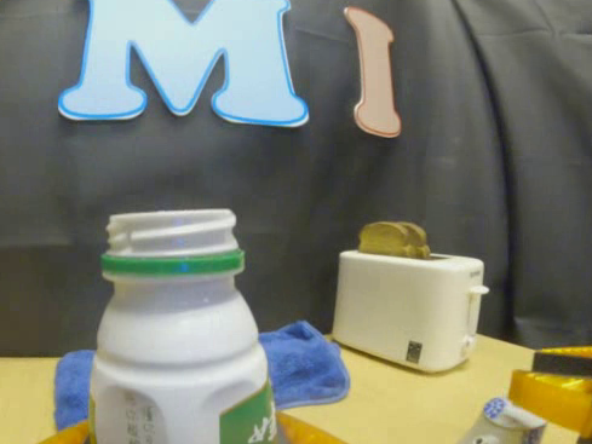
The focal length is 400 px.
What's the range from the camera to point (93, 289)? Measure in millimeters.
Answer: 484
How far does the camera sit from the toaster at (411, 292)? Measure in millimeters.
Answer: 546
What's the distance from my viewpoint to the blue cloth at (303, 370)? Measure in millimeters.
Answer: 456
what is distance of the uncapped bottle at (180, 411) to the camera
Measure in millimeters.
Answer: 78
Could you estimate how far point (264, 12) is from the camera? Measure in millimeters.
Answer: 602
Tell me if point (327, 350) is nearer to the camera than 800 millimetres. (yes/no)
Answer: Yes
